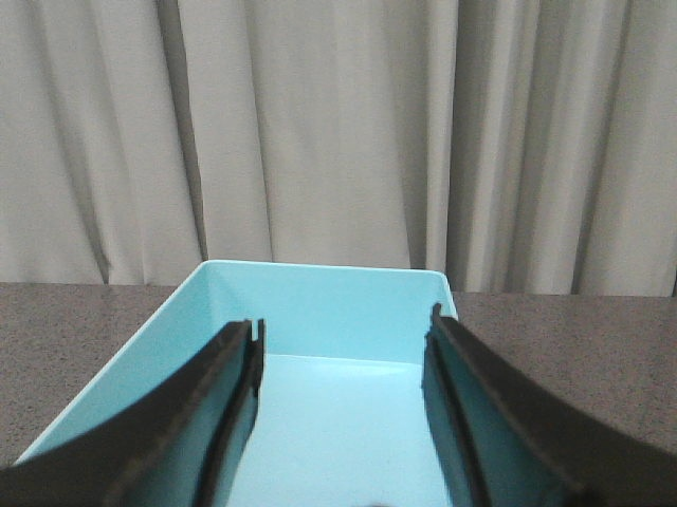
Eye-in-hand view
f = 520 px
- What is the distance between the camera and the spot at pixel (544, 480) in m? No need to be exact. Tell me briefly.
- Roughly 0.06 m.
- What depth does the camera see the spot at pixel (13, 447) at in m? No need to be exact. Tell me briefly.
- 0.41 m or so.
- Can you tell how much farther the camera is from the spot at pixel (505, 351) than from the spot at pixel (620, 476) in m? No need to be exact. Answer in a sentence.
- My estimate is 0.51 m.
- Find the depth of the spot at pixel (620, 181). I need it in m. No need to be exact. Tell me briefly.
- Maybe 0.68 m.
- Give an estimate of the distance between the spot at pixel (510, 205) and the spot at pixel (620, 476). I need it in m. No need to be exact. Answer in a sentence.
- That's roughly 0.69 m.
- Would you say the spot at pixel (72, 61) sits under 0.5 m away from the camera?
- no
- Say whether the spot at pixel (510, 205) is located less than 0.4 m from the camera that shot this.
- no
